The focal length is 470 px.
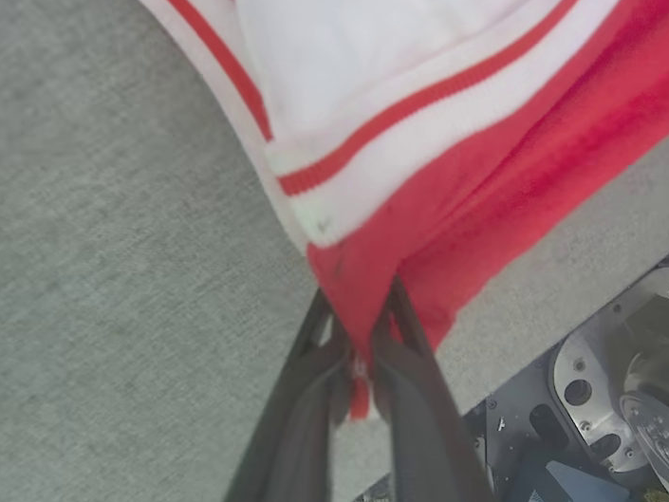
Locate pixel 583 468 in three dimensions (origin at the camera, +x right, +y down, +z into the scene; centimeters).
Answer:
(22.1, 19.4, 38.8)

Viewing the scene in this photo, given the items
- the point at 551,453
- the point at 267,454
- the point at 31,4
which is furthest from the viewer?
the point at 551,453

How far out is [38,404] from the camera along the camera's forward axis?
0.465ft

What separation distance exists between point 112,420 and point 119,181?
73 millimetres

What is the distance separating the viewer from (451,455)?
0.198 feet

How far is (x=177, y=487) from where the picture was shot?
0.520ft

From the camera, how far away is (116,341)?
5.50 inches

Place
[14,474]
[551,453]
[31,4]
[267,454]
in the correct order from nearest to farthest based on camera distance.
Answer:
[267,454], [31,4], [14,474], [551,453]

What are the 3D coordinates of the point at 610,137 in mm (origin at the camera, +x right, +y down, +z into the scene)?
(85, -35, 134)

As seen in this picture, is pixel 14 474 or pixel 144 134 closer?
pixel 144 134

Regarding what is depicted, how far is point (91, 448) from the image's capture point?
0.487ft

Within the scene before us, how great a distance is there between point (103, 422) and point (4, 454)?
3.0cm

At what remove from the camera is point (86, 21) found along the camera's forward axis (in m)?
0.119

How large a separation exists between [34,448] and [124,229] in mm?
74

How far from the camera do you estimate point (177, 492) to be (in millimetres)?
159

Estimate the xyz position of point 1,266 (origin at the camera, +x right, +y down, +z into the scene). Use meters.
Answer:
(-0.088, 0.004, 0.130)

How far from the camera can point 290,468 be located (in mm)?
64

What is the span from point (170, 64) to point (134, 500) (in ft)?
0.446

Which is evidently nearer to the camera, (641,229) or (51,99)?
(51,99)

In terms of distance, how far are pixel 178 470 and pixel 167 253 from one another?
2.92 inches

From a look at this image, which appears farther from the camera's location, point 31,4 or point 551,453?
point 551,453

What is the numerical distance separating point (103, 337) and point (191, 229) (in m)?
0.040

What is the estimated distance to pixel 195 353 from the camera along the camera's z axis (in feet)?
0.473
